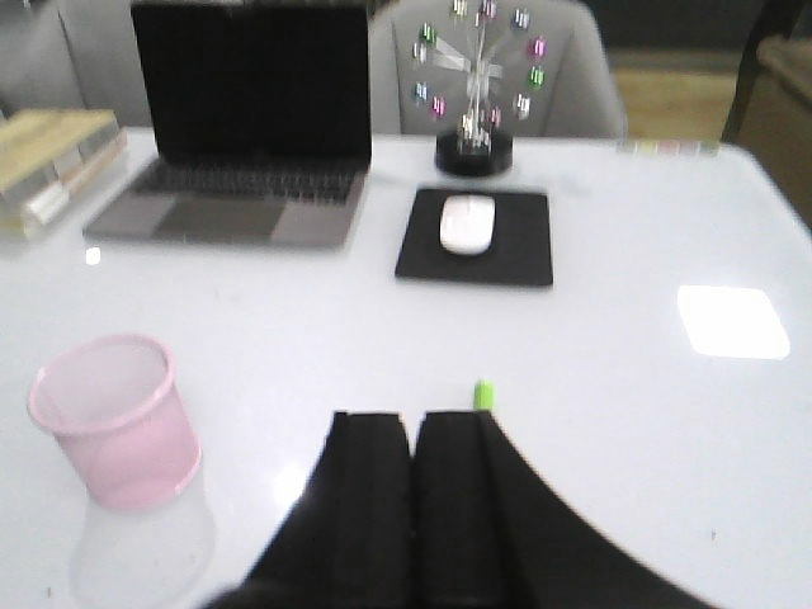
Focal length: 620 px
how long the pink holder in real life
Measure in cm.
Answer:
12 cm
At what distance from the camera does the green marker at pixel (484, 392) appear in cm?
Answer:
51 cm
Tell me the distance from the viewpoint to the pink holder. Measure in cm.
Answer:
46 cm
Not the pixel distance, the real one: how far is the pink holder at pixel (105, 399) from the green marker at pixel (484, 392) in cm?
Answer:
29 cm
